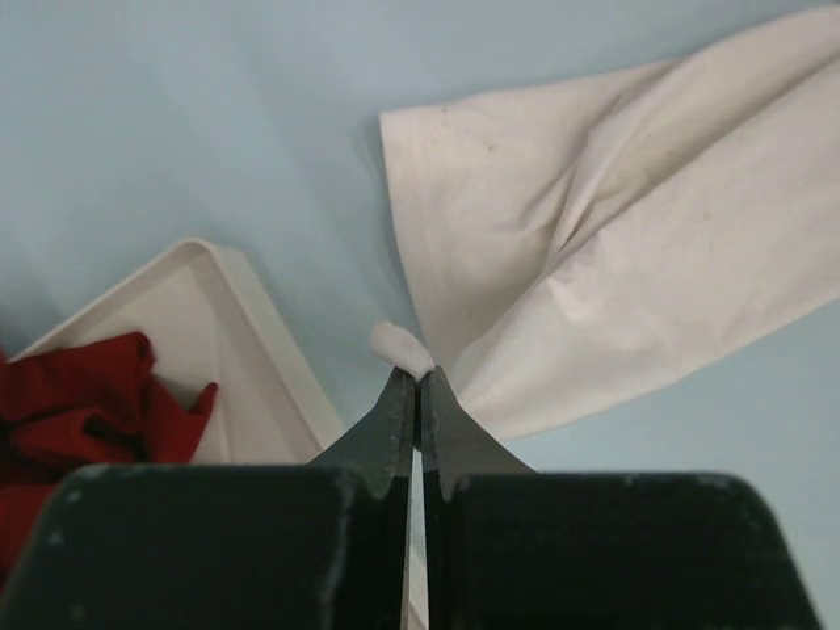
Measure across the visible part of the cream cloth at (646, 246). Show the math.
Real size ≈ 17.8 cm
Endpoints: (605, 74), (679, 378)
Apparent size = sqrt((679 - 605)^2 + (378 - 74)^2) = 313 px
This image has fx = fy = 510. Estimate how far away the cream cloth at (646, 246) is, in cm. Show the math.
Depth = focal length * real size / apparent size = 510 * 17.8 / 313 = 29.0 cm
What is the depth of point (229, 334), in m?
0.282
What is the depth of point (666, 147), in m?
0.285
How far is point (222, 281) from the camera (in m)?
0.277
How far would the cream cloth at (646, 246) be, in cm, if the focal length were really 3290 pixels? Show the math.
Depth = focal length * real size / apparent size = 3290 * 17.8 / 313 = 187.1 cm
